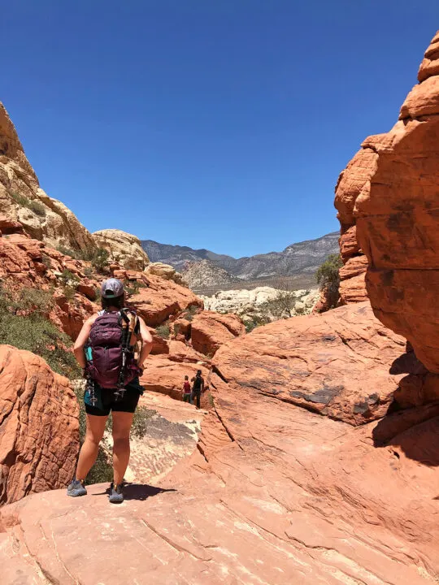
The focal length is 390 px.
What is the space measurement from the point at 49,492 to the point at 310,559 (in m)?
2.55

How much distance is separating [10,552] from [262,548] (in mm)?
1987

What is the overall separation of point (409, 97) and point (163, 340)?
20703 millimetres

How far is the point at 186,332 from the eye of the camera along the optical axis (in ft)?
88.5

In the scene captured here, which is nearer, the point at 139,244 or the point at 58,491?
the point at 58,491

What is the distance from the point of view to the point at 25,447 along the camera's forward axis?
14.1ft

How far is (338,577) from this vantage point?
3.10 m

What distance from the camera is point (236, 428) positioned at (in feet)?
21.4

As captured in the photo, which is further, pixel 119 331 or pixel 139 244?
pixel 139 244

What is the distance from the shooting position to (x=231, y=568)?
2.89 m

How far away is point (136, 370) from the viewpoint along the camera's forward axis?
12.2 ft

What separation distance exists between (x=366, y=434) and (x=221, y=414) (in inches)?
99.2

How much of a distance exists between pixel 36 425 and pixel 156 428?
23.3ft

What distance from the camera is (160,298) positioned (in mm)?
27516

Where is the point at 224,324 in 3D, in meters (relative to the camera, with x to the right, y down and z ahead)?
(0.37, 2.27, 27.58)

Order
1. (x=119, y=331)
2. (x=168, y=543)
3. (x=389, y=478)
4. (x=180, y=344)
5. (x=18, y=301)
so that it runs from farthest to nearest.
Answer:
1. (x=180, y=344)
2. (x=18, y=301)
3. (x=389, y=478)
4. (x=119, y=331)
5. (x=168, y=543)

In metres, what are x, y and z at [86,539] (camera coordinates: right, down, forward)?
(-1.00, 1.86, 2.95)

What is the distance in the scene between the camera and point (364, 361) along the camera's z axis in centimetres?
693

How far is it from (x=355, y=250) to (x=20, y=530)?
44.8 ft

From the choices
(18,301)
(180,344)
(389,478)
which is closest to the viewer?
(389,478)

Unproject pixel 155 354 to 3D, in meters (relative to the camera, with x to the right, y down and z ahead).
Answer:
(-3.71, 3.62, 22.73)

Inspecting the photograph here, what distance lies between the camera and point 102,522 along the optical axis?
127 inches

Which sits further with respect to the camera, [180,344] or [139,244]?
[139,244]
